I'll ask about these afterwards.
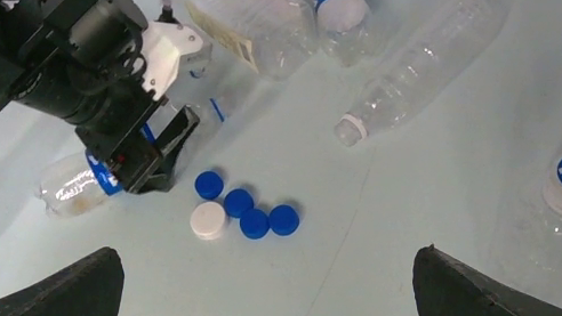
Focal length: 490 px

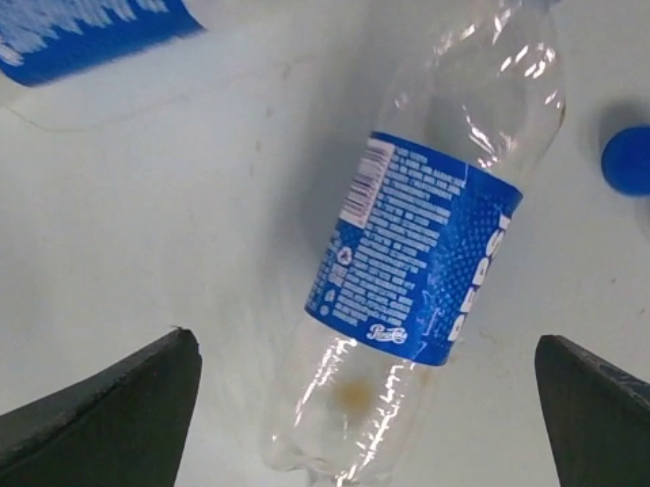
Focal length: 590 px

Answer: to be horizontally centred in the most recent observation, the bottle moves left.
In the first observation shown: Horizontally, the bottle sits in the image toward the right.
